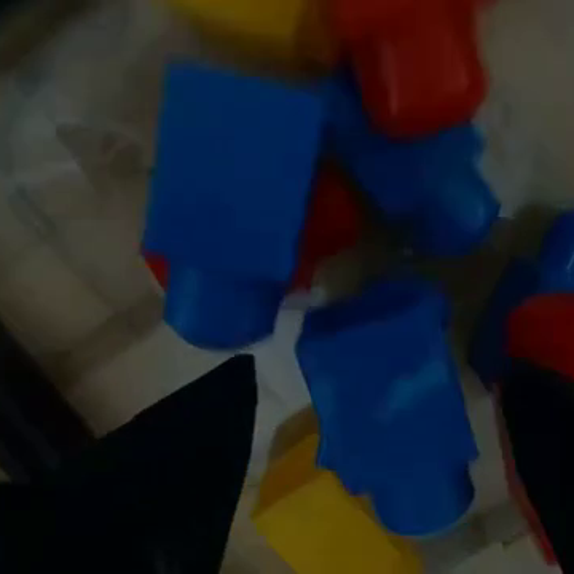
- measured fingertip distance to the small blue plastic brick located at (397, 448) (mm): 17
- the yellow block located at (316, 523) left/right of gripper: left
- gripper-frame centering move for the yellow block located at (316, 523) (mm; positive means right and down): (-18, 66)
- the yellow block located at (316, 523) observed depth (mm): 159
